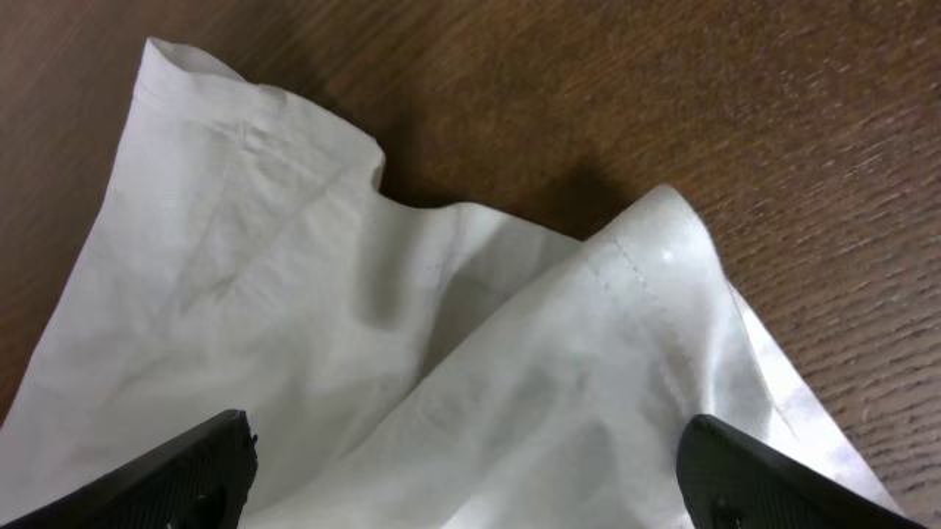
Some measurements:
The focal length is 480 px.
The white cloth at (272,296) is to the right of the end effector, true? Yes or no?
No
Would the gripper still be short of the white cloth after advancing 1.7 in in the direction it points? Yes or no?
Yes
